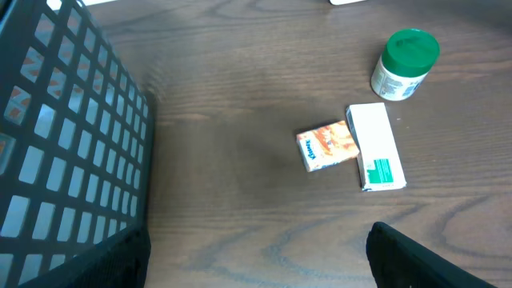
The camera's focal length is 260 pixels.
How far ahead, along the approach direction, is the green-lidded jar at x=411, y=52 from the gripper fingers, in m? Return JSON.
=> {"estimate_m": 0.288}
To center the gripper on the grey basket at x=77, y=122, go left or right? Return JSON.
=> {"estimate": "left"}
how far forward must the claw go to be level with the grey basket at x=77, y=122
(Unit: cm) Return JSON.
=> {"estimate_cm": 15.0}
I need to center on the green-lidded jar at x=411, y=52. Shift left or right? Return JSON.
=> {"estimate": "right"}
